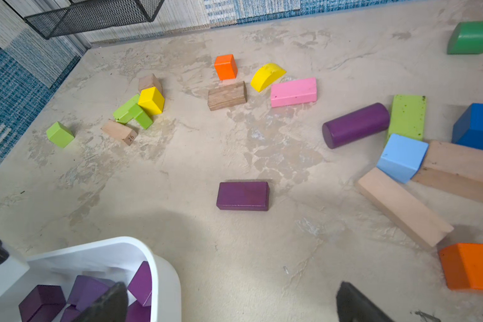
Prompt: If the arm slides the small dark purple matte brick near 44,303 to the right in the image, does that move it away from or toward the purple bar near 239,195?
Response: toward

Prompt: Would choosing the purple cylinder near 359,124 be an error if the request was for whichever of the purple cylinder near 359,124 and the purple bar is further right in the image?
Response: no

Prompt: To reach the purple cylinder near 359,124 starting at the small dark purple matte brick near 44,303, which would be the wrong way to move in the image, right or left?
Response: left

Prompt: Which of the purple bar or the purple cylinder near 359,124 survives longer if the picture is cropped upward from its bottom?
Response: the purple cylinder

